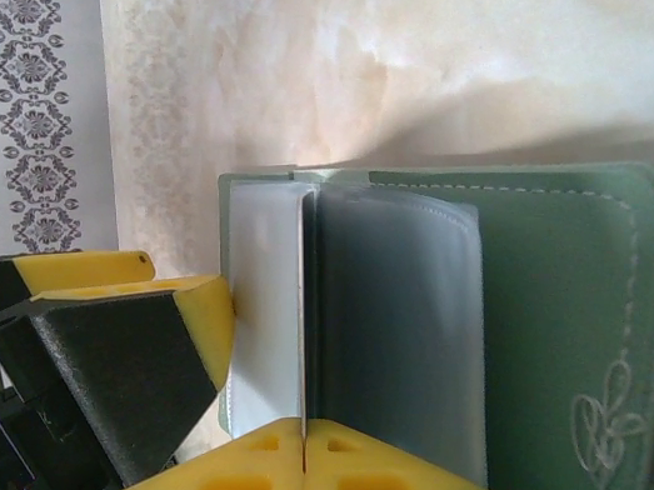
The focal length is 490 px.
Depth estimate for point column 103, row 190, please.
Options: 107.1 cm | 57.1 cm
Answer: 57.1 cm
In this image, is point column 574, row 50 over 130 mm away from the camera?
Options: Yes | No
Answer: No
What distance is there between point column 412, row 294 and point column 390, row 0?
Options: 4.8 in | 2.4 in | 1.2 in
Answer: 2.4 in
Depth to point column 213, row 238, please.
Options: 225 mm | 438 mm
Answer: 225 mm
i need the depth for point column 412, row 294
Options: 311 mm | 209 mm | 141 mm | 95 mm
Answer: 95 mm
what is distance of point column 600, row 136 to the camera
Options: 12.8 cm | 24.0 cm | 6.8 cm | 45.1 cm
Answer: 6.8 cm
